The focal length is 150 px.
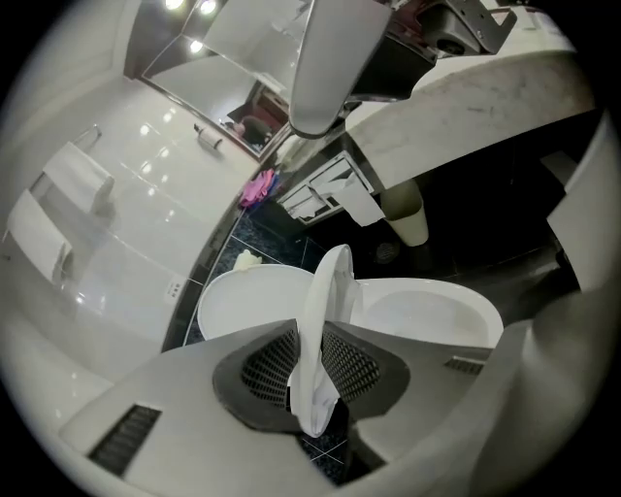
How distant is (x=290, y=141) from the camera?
61.0cm

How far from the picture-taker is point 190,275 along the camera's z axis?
1.392 feet

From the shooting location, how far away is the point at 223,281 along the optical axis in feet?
1.129

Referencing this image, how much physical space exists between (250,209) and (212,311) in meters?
0.455

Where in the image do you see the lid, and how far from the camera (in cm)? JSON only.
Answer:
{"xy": [251, 301], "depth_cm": 37.1}

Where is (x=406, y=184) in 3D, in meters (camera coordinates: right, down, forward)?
(0.519, -0.332, 0.669)

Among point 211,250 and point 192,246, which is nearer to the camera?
point 192,246

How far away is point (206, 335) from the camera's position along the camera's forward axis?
275 mm

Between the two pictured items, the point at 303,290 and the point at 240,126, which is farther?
the point at 240,126

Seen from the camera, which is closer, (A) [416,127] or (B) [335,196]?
(A) [416,127]

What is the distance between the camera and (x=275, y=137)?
0.714m

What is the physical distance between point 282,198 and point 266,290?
0.326 meters

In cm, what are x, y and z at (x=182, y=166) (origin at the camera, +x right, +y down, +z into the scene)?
(-52.6, -33.7, 45.7)

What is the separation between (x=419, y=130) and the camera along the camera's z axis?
24.3 centimetres

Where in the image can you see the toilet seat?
[328, 312]

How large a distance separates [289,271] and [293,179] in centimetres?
29.2

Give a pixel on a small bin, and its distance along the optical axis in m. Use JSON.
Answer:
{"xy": [408, 218], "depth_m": 0.588}

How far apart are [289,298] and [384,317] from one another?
1.043 ft

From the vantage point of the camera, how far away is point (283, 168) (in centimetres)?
61.8

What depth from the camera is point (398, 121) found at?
243 millimetres

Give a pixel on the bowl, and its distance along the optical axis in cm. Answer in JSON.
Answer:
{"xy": [427, 315], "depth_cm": 34.5}
